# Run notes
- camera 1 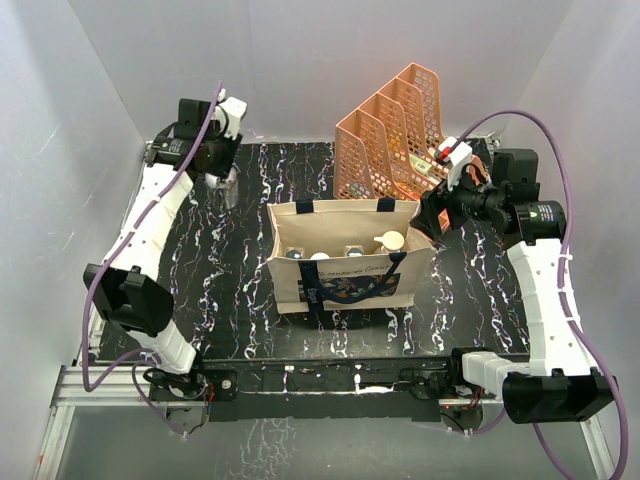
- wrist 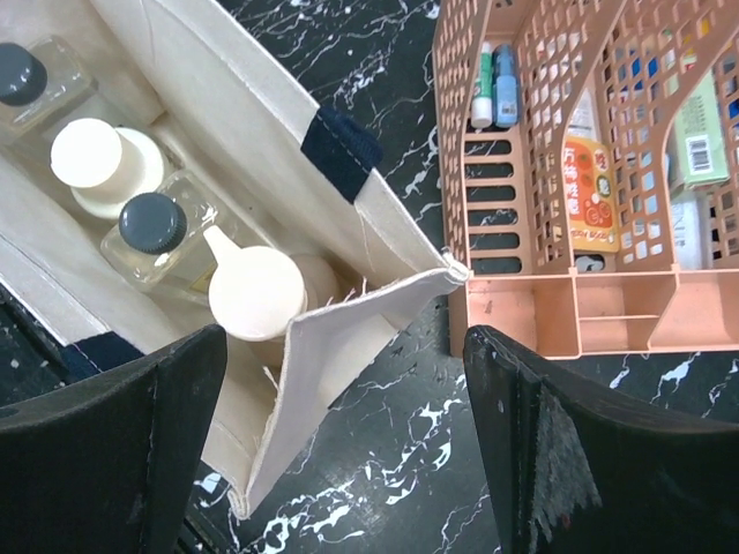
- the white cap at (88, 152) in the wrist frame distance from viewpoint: 288 millimetres.
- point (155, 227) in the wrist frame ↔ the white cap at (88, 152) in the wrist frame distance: 83 millimetres.
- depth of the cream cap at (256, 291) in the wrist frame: 226 millimetres.
